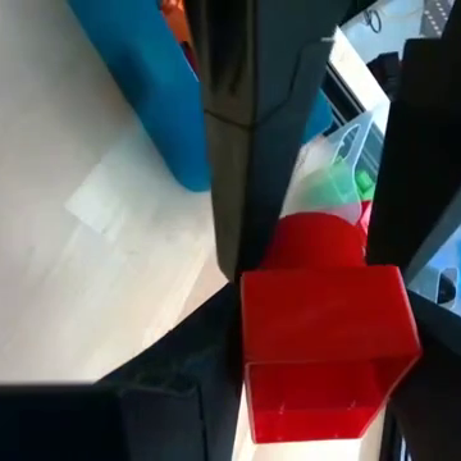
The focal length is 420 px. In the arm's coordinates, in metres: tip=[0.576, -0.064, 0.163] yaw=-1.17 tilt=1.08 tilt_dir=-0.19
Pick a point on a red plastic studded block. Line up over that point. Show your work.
Red plastic studded block: at (329, 327)
Where the gripper would land: (54, 364)
Offset right in the image ≈ -0.021 m, ignoring height (the point only appears right of the landing spot because of the viewpoint)
Offset up in the image ≈ -0.015 m, ignoring height (the point only appears above the landing spot because of the viewpoint)
Image right, in the arm's axes = (cos(yaw), sin(yaw)) = (cos(-1.17), sin(-1.17)) = (0.390, -0.921)
Image up, in the arm's axes = (-sin(yaw), cos(yaw)) = (0.921, 0.390)
Move = offset right · image right + offset up · image up = -0.021 · (0.390, -0.921) + (-0.015) · (0.921, 0.390) = (-0.022, 0.013) m
New position = tip + move = (0.576, -0.064) + (-0.022, 0.013) = (0.554, -0.051) m
Distance to move = √((-0.022)² + 0.013²) = 0.026 m
Lined up to begin with (within 0.02 m)? 0.026 ≥ 0.02, so no
